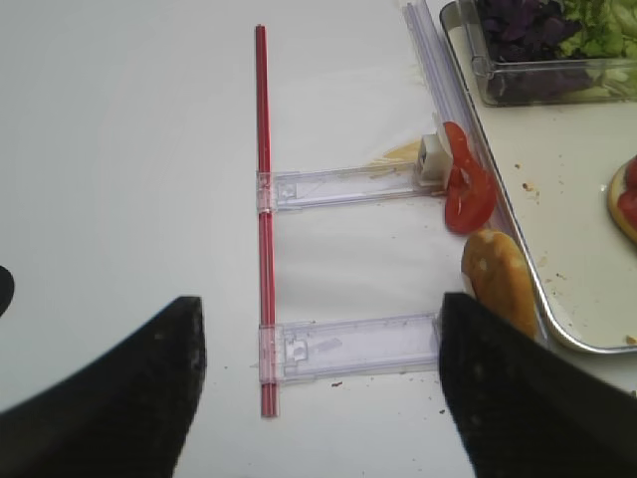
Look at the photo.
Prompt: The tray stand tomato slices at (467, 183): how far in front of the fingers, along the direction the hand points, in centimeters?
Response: Looks like 25.6 cm.

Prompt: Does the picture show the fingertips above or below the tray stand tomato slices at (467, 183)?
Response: In the picture, the fingertips are below the tray stand tomato slices at (467, 183).

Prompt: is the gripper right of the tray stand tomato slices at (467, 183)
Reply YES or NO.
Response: NO.

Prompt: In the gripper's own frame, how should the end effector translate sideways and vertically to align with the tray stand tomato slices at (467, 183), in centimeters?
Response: Move 11.5 cm right and 4.4 cm down.

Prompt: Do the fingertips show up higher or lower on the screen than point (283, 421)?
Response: The fingertips are higher in the photo.

